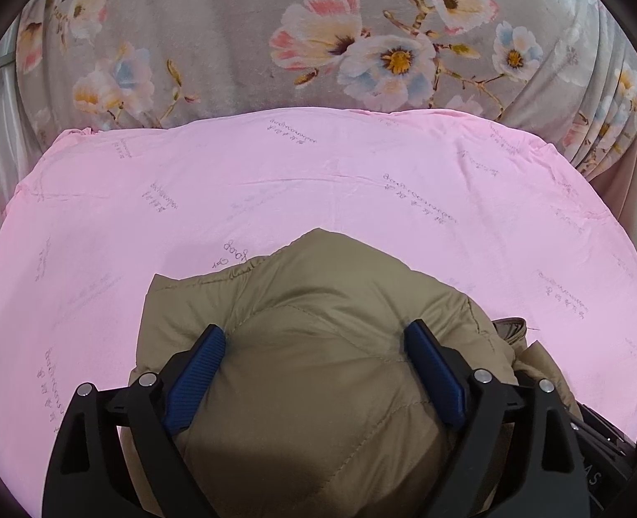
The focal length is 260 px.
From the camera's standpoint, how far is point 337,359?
3.66 inches

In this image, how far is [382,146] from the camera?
0.375 m

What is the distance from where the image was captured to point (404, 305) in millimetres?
117

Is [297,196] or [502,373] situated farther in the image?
[297,196]

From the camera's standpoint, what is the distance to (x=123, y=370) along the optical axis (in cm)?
13.9

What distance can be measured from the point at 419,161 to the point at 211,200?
31.0 cm

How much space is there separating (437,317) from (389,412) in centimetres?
5.9

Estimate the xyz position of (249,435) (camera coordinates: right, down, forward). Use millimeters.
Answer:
(-24, 61, 70)

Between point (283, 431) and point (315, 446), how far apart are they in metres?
0.012

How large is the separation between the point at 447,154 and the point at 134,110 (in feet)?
2.256

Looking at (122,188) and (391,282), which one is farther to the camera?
(122,188)

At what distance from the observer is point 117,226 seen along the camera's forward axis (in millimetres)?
260

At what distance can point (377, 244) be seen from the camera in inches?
9.61

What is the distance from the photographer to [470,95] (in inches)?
17.00

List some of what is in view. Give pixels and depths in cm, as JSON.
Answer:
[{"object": "pink sheet", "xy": [356, 185], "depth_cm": 30.9}]

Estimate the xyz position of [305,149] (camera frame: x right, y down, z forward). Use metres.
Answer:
(-0.020, -0.164, 0.359)

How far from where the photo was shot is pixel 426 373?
0.087m

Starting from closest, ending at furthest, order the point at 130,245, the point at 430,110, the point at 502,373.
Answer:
1. the point at 502,373
2. the point at 130,245
3. the point at 430,110
